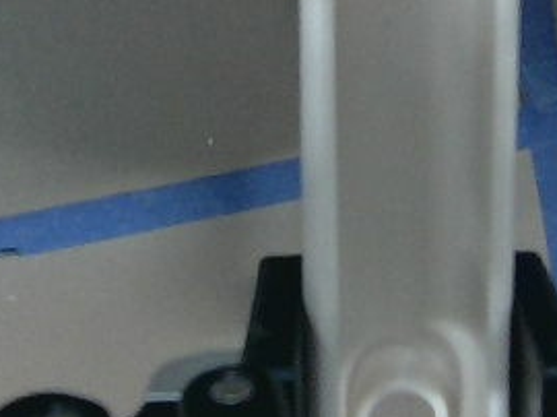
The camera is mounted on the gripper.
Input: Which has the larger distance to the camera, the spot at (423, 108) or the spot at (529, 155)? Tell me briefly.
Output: The spot at (529, 155) is deeper.
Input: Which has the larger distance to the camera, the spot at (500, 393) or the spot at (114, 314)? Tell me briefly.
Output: The spot at (114, 314) is deeper.
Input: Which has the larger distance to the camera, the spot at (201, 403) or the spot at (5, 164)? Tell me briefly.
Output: The spot at (5, 164) is deeper.
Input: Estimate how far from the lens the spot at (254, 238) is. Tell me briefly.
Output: 21.5 centimetres.
